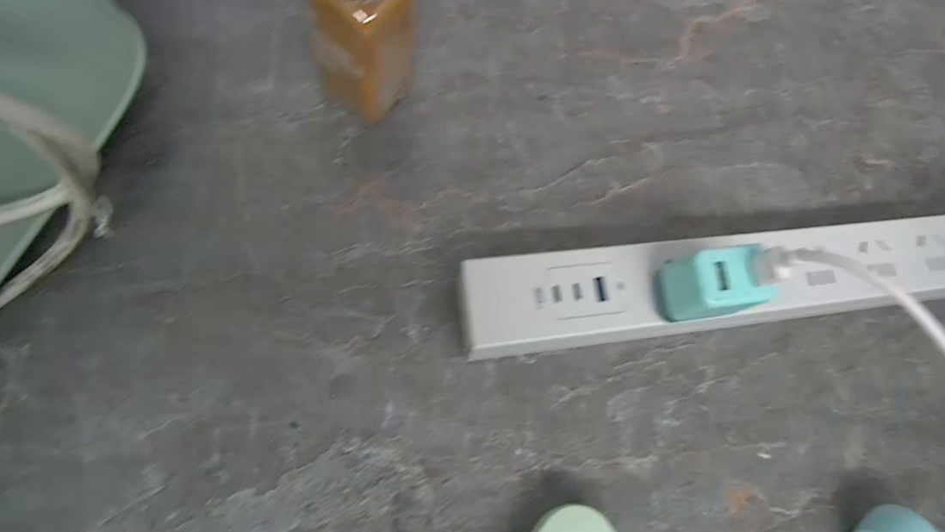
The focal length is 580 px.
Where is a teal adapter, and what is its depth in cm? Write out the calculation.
Pixel: (704, 286)
Endpoints: (657, 296), (753, 272)
Size in the image = √((753 − 657)² + (296 − 272)²) = 99 px
True size ≈ 4.6 cm
Distance = focal length × true size / size in the image = 580 × 4.6 / 99 = 26.9 cm
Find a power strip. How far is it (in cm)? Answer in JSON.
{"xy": [543, 301], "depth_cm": 29.1}
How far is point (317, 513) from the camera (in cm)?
26.8
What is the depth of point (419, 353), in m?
0.301
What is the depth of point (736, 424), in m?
0.318
